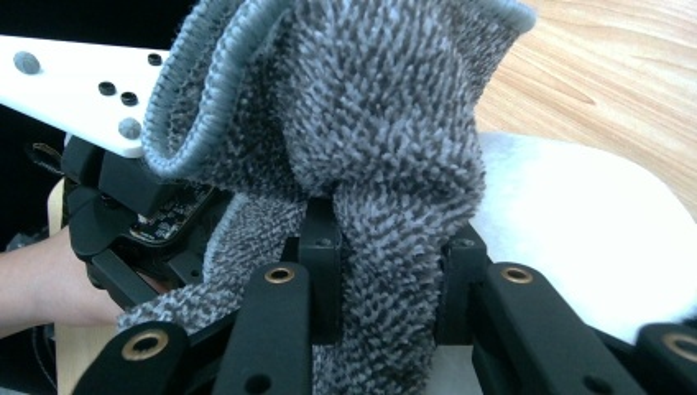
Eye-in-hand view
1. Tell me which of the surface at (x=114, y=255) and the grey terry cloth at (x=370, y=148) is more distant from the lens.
That would be the surface at (x=114, y=255).
